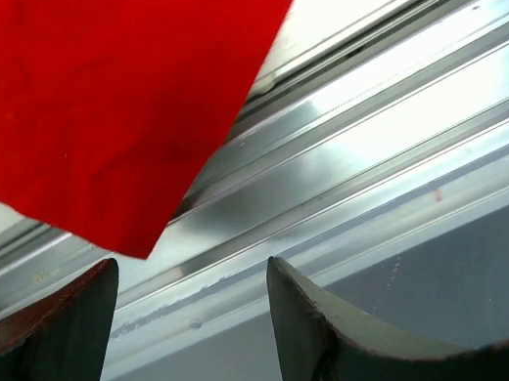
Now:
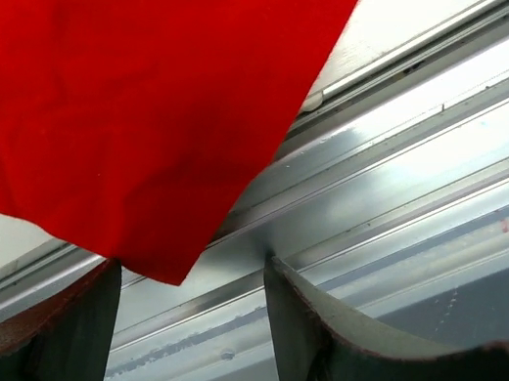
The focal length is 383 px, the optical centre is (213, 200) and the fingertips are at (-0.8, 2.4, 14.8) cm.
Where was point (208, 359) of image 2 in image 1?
[178, 330]
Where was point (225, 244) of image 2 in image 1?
[188, 218]
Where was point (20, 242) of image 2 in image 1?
out of view
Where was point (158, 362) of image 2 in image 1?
[130, 334]
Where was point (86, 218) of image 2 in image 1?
[56, 197]
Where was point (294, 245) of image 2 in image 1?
[254, 218]
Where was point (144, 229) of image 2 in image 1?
[110, 205]
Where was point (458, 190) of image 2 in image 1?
[398, 165]
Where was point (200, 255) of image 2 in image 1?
[164, 230]
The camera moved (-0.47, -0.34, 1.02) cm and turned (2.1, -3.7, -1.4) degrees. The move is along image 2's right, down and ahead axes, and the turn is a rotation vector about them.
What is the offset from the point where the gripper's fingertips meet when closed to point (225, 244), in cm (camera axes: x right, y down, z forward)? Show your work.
Match in image 1: (188, 218)
Lens distortion: small
With the camera's turn undone = (188, 218) rotated by (-2.1, 3.7, 1.4) degrees = (212, 232)
Shift in x = 212 - 225 = -13 px
Pixels from centre = 212 - 213 = -1 px
Depth = (focal length · move right - pixels from centre · move ahead) / shift = (383 · (-0.47) - (-1) · 1.02) / (-13) = (-180.01 - (-1.02)) / (-13) = -178.99 / (-13) = 13.8 cm
Right of the camera = (x - centre x) · depth / focal length = (225 - 213) · 13.8 / 383 = 0.4 cm
Down from the camera = (y - centre y) · depth / focal length = (244 - 200) · 13.8 / 383 = 1.6 cm
Offset = (right, down, depth) - fingertips = (0.4, 1.6, 13.8) - (-0.8, 2.4, 14.8) = (1.2, -0.8, -1.0) cm
Between the fingers? maybe
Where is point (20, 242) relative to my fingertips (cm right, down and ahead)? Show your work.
Match in image 1: out of view, so can't triangulate
Estimated depth ≈ 14.8 cm
Right of the camera ≈ -7.6 cm
Down from the camera ≈ 1.7 cm
Offset = (right, down, depth) - fingertips = (-7.6, 1.7, 14.8) - (-0.8, 2.4, 14.8) = (-6.8, -0.7, 0.0) cm
Between the fingers? no
